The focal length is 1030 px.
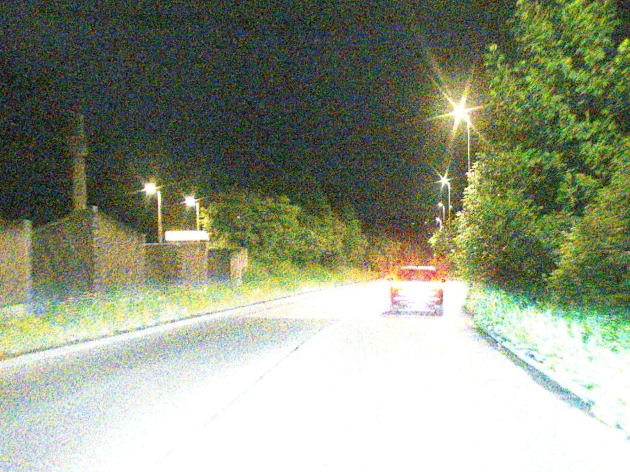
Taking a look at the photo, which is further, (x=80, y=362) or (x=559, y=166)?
(x=559, y=166)

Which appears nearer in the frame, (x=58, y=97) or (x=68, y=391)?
(x=68, y=391)

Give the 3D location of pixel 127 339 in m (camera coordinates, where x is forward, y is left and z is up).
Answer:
(21.76, 3.88, -2.05)

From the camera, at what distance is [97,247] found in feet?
78.6

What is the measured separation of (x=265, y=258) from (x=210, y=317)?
24.0 metres

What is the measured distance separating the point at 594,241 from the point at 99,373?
7464 mm

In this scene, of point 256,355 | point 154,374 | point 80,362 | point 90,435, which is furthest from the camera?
point 256,355

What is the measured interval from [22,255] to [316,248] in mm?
45432

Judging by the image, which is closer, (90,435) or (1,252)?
(90,435)

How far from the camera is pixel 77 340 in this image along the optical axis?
1922 cm

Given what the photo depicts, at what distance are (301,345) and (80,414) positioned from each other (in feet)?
32.5

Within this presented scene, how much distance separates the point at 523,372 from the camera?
1531 centimetres

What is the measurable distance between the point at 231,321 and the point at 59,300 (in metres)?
8.44

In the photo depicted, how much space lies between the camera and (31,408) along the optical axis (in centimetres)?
1129

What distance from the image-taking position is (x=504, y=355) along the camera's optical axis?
18.4 m

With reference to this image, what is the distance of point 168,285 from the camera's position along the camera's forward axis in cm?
3032

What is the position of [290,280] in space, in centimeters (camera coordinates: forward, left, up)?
(5104, 119, -207)

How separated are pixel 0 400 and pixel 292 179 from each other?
6234 centimetres

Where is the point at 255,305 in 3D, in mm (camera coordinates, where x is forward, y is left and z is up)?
(38039, 2161, -2414)

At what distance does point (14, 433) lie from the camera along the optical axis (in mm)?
9665

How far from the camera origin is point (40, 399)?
1209cm

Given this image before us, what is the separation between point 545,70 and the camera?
63.9 ft

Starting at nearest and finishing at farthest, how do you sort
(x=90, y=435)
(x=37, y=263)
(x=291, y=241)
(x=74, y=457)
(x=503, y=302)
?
(x=74, y=457) < (x=90, y=435) < (x=37, y=263) < (x=503, y=302) < (x=291, y=241)
